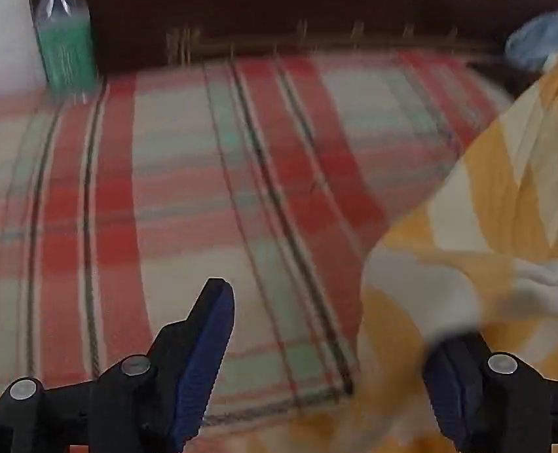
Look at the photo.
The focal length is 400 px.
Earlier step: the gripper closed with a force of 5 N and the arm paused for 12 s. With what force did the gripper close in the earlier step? The gripper closed with a force of 5 N.
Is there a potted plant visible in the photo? No, there is not.
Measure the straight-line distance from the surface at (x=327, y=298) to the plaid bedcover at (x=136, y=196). Just about 16.4 cm.
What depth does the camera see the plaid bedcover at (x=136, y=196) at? Around 30.0 cm.
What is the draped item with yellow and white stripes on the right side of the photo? It is a piece of striped fabric.
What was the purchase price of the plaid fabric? The photo cannot show that.
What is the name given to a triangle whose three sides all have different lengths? Such a triangle is called a scalene triangle.
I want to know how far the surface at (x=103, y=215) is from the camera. Estimated at 28.7 cm.
